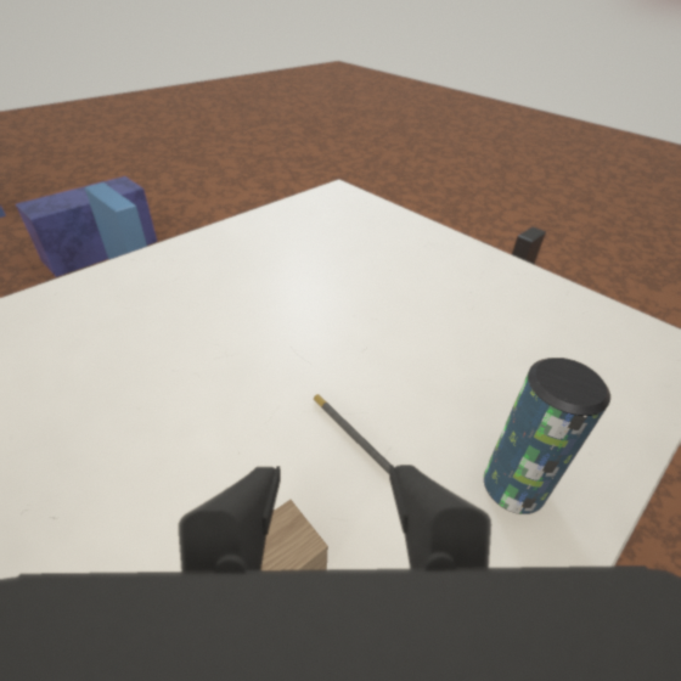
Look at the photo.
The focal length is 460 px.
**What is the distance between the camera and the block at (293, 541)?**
30.7 centimeters

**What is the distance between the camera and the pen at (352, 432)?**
42.2 centimeters

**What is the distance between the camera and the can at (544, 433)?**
30.8 centimeters

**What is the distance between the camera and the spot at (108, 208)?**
154.6 centimeters

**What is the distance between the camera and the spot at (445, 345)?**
53.0 centimeters

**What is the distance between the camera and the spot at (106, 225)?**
165.4 centimeters

